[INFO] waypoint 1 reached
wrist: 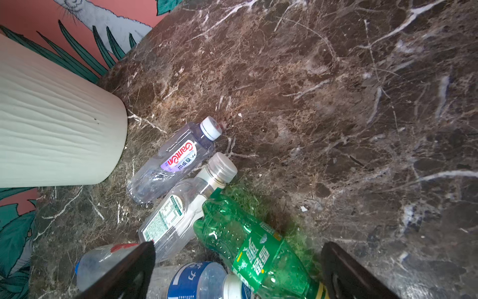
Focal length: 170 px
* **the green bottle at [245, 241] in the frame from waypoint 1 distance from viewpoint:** 7 inches
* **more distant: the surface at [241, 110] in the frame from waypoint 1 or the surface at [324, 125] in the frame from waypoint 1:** The surface at [241, 110] in the frame from waypoint 1
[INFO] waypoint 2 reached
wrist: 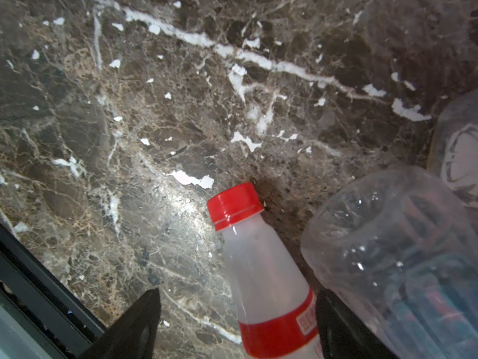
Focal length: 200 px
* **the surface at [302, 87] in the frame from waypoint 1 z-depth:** 9 inches
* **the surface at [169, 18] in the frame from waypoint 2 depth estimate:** 5 inches
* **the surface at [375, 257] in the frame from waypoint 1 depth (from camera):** 7 inches
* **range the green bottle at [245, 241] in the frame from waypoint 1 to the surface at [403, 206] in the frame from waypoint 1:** 6 inches
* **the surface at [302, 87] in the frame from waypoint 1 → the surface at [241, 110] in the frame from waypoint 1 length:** 4 inches
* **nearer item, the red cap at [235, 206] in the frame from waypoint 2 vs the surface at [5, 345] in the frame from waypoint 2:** The red cap at [235, 206] in the frame from waypoint 2
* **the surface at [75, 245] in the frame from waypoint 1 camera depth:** 16 inches
